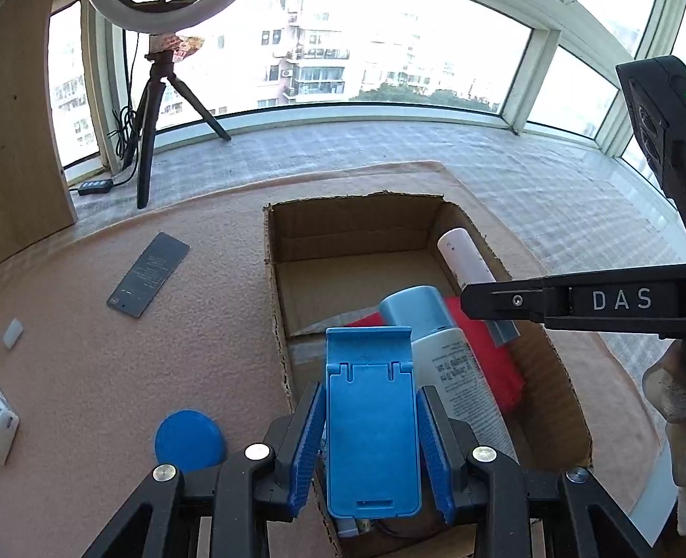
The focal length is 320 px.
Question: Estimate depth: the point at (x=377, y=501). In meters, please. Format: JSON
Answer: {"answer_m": 0.091}

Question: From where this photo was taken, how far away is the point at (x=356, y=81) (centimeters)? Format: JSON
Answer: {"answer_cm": 55.6}

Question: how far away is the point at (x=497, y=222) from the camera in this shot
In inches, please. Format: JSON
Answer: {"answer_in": 15.9}

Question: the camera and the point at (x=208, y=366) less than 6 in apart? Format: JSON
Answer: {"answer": false}

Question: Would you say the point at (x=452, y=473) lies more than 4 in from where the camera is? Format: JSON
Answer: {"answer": false}

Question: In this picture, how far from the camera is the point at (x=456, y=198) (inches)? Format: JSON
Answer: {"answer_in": 16.9}

